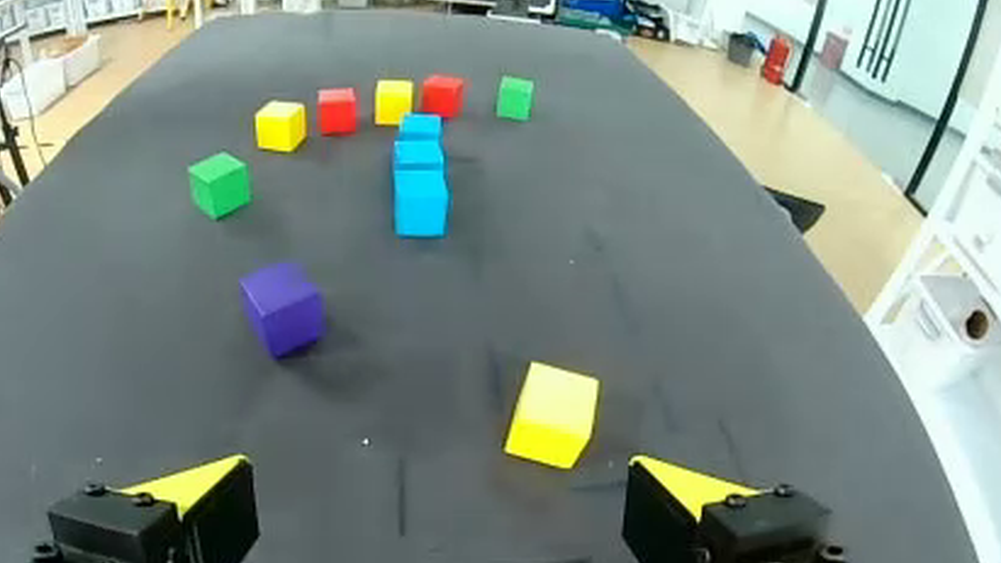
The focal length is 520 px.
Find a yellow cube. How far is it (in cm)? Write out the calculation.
Location: (549, 410)
Endpoints: (514, 405), (592, 427)
Span in pixels = sqrt((592 - 514)^2 + (427 - 405)^2) = 81 px
Real span ≈ 3.2 cm
Distance = focal length * real span / span in pixels = 520 * 3.2 / 81 = 20.5 cm
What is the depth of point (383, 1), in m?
3.558
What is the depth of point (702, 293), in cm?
30.6
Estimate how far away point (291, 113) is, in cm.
37.1
